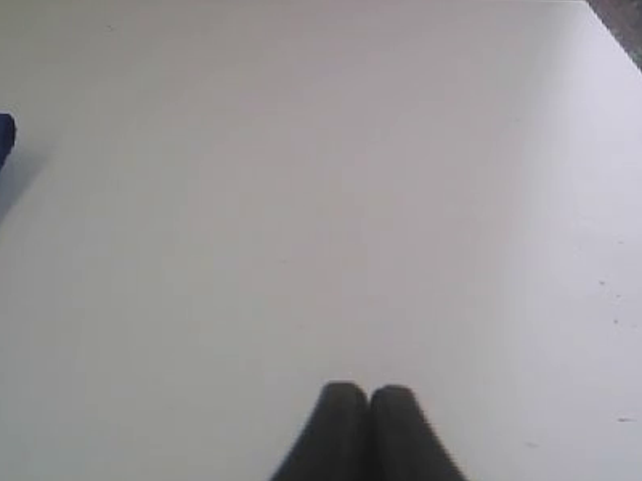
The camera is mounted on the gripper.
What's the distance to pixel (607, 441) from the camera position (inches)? 12.1 in
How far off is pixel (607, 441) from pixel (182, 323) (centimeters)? 18.9 cm
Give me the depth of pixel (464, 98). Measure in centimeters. 54.4 cm
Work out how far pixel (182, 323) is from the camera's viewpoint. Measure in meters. 0.363 m
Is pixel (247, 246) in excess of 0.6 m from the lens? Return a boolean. False
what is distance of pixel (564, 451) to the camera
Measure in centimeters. 30.5 cm
